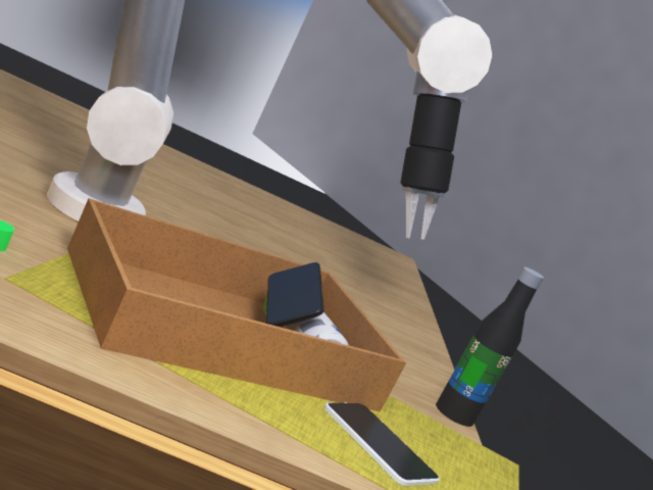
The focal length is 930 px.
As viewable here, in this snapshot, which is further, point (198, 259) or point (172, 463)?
point (198, 259)

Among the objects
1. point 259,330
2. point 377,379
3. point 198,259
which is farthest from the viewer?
point 198,259

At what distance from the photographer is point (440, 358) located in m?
1.519

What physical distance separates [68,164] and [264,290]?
1.469 ft

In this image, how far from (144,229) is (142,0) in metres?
0.314

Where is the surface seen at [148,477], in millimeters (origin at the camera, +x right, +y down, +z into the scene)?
(-122, 159, 641)

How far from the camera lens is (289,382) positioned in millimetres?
1124

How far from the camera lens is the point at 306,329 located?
117.6 centimetres

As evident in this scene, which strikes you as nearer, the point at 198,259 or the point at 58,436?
the point at 58,436

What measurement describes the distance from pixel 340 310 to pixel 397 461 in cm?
31.3

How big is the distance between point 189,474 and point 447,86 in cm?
87.8

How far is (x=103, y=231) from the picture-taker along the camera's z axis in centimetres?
112.0

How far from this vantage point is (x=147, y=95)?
4.252ft

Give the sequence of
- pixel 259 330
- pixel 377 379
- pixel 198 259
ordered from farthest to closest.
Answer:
pixel 198 259
pixel 377 379
pixel 259 330

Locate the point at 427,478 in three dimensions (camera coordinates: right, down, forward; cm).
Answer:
(11.4, 26.5, 106.3)

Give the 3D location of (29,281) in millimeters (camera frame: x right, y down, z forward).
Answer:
(-344, 42, 1082)

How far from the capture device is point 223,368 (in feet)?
3.544

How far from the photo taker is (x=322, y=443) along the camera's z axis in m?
1.043

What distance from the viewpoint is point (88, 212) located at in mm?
1189

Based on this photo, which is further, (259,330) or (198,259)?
(198,259)

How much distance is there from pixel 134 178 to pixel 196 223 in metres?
0.242

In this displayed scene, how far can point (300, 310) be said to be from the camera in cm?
117.2

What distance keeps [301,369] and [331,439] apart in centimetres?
10.1
